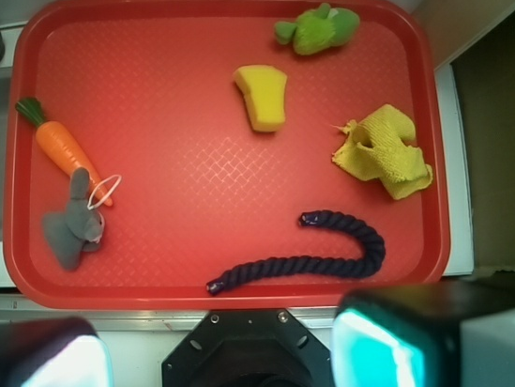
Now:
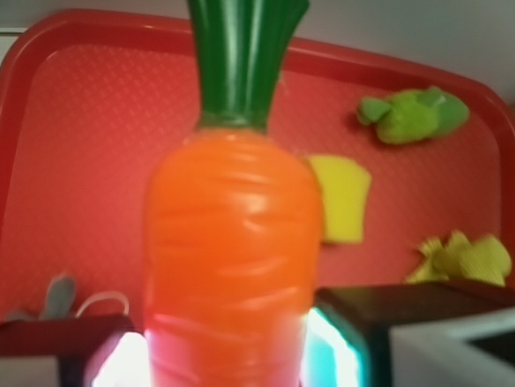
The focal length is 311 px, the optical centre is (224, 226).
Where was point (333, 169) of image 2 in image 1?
[257, 74]
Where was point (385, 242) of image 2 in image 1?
[312, 129]
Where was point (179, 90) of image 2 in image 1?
[144, 43]
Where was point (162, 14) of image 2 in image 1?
out of view
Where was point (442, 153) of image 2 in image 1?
[352, 57]
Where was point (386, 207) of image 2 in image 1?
[311, 103]
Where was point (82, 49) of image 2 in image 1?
[71, 27]
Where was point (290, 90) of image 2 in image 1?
[225, 29]
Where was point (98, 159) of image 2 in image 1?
[93, 100]
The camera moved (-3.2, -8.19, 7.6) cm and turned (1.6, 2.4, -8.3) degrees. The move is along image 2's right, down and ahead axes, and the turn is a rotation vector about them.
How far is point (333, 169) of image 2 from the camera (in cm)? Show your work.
Match in image 1: (257, 74)
Lens distortion: small
Corrected for the turn = (257, 74) rotated by (-1.6, -2.4, 8.3) degrees = (264, 91)
Parallax in y = 91 − 169 = -78 px
Pixels from centre = 91 − 226 = -135 px
Depth = (focal length × move down − pixels from centre × move ahead) ÷ parallax = (311 × (-8.19) − (-135) × 7.6) ÷ (-78) = (-2547.09 − (-1026)) ÷ (-78) = -1521.09 ÷ (-78) = 19.5 cm
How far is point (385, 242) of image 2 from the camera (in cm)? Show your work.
Match in image 1: (312, 129)
Lens distortion: small
Corrected for the turn = (312, 129) rotated by (-1.6, -2.4, 8.3) degrees = (310, 152)
Parallax in y = 152 − 242 = -90 px
Pixels from centre = 152 − 226 = -74 px
Depth = (focal length × move down − pixels from centre × move ahead) ÷ parallax = (311 × (-8.19) − (-74) × 7.6) ÷ (-90) = (-2547.09 − (-562.4)) ÷ (-90) = -1984.69 ÷ (-90) = 22.1 cm
